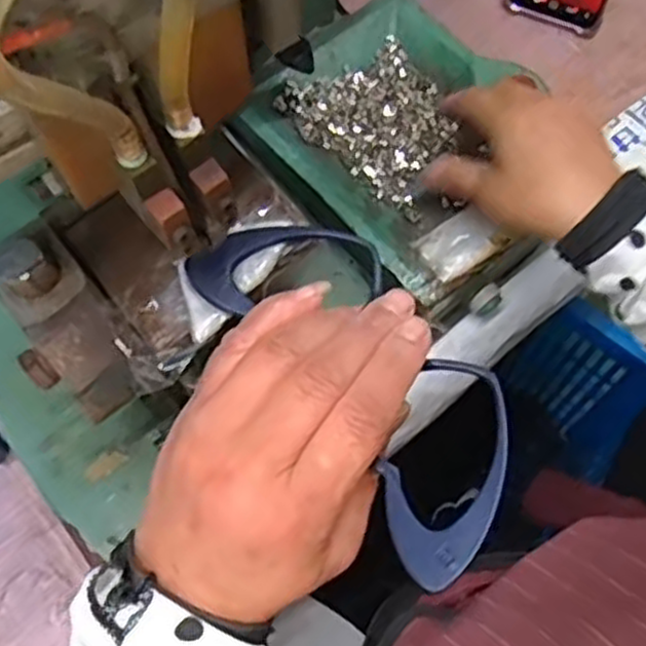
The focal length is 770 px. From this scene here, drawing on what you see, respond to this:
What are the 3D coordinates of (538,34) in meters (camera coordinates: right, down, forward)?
(0.172, -0.230, 0.578)

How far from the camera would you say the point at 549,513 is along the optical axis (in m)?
0.694

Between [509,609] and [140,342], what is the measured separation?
0.178 meters

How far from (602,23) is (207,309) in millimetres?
447

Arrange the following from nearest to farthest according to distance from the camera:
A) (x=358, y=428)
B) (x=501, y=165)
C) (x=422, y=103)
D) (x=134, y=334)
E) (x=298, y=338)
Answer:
(x=358, y=428)
(x=298, y=338)
(x=134, y=334)
(x=501, y=165)
(x=422, y=103)

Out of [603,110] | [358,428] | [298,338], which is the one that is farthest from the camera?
[603,110]

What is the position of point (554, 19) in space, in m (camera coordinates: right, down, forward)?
(0.184, -0.242, 0.575)

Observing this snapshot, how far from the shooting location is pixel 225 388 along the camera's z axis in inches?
10.78

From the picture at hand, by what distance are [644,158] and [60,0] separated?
0.459 meters

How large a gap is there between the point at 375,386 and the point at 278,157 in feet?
0.805

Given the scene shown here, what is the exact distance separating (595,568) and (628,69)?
16.34 inches

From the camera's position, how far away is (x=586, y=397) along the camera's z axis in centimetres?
102.3

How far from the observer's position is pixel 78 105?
0.661ft

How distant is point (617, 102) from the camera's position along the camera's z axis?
1.836 feet

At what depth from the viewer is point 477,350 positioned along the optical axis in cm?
49.5

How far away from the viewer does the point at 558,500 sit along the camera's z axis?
0.690 metres

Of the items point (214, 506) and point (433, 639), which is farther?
point (433, 639)

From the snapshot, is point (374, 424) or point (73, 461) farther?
point (73, 461)

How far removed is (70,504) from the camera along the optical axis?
41.5 centimetres

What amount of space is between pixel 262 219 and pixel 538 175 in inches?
6.05

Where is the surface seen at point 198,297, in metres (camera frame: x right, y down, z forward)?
(-0.047, -0.011, 0.300)

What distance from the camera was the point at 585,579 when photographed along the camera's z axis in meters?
0.306

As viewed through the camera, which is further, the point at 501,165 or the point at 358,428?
the point at 501,165
